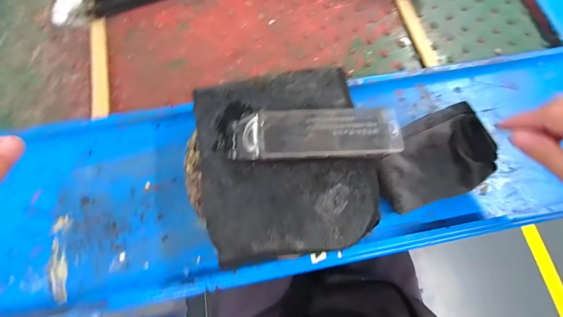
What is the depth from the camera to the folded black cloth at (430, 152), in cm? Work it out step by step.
Edges: (380, 191), (497, 145)
Actual size across the line of sight ~ 13.7 cm
Apparent size = sqrt((497 - 380)**2 + (191 - 145)**2) = 126 px
Focal length ~ 290 px
Distance from the camera = focal length * actual size / apparent size = 290 * 13.7 / 126 = 31.5 cm
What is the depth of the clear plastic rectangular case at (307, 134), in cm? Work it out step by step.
Edges: (233, 137), (402, 133)
Actual size across the line of sight ~ 15.1 cm
Apparent size = sqrt((402 - 233)**2 + (137 - 133)**2) = 169 px
Distance from the camera = focal length * actual size / apparent size = 290 * 15.1 / 169 = 25.9 cm
